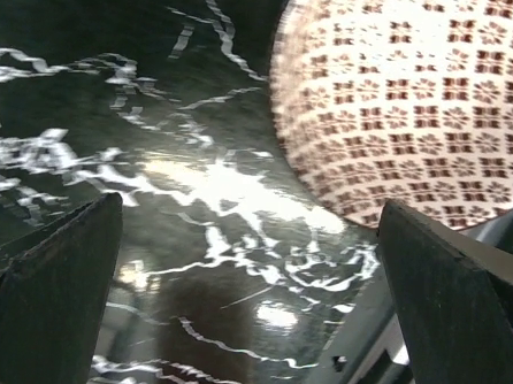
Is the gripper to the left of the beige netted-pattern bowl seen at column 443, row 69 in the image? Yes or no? yes
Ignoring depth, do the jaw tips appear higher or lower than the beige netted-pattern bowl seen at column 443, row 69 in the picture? lower
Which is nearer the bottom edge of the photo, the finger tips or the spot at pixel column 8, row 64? the finger tips
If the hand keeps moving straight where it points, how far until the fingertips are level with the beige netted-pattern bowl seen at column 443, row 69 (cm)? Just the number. 6.5
